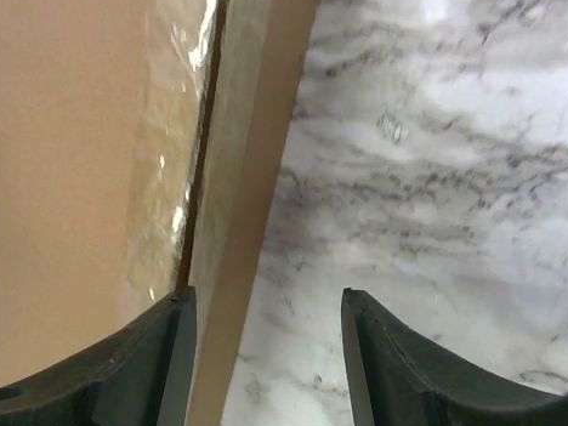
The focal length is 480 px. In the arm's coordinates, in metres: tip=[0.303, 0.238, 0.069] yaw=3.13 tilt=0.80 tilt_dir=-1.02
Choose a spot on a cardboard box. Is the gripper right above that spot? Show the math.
Cardboard box: pixel (62, 132)
Where the gripper would land: (338, 260)
Gap right in the image ≈ -0.080 m
Gap up in the image ≈ 0.053 m
Image right, in the arm's axes = (cos(yaw), sin(yaw)) = (cos(3.13), sin(3.13)) = (-1.000, 0.012)
Image up, in the arm's axes = (-sin(yaw), cos(yaw)) = (-0.012, -1.000)
Move = gap right × image right + gap up × image up = -0.080 × (-1.000, 0.012) + 0.053 × (-0.012, -1.000) = (0.079, -0.054) m
New position = tip + move = (0.303, 0.238) + (0.079, -0.054) = (0.382, 0.184) m
Length of the move = √(0.079² + (-0.054)²) = 0.096 m
Lined up (within 0.02 m)? 0.096 ≥ 0.02, so no
